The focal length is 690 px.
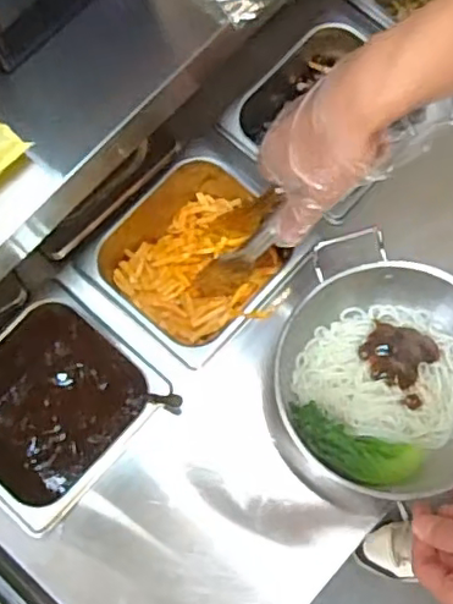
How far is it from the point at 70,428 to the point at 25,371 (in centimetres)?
7.3

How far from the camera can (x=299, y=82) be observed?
0.746m

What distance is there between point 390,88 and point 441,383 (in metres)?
0.269

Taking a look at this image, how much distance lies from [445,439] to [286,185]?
0.250 metres

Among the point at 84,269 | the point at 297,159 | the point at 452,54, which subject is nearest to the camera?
the point at 452,54

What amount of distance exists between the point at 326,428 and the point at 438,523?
116 mm

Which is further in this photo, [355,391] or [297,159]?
[355,391]

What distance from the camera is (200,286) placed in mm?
673

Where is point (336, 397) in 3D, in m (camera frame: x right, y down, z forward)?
(0.093, 0.081, 0.576)

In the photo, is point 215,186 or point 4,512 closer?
point 4,512

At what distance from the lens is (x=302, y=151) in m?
0.489

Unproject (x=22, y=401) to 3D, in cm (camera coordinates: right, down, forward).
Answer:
(-19.8, 9.8, 67.2)

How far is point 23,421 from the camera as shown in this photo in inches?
26.16

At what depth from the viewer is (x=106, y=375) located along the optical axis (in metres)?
0.682

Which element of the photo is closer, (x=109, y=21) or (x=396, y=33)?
(x=396, y=33)

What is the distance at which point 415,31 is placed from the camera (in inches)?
16.39

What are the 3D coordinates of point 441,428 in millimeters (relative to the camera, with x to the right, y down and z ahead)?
(182, 107, 575)

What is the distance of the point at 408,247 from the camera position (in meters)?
0.639

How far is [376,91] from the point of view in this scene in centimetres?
42.3

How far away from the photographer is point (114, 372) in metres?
0.682

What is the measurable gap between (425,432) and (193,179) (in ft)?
1.107

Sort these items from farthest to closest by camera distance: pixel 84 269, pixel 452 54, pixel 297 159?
pixel 84 269 → pixel 297 159 → pixel 452 54

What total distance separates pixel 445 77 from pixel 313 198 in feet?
0.421
